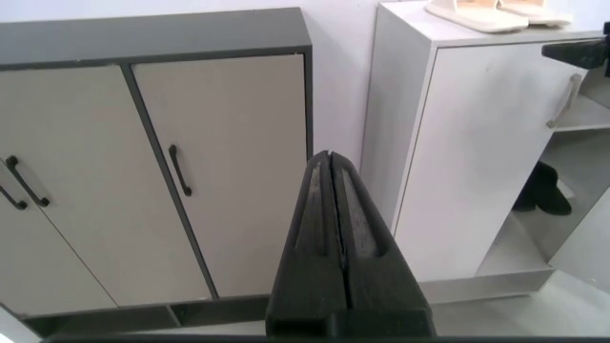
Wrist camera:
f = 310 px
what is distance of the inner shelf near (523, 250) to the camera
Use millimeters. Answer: The depth is 980 mm.
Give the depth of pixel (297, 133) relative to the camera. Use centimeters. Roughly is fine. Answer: Close to 53 cm.
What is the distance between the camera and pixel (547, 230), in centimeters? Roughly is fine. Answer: Roughly 90 cm.
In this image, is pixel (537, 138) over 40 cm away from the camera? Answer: Yes.
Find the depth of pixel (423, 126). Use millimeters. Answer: About 555 mm.
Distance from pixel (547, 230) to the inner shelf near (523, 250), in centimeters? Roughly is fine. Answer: Estimated: 11 cm.
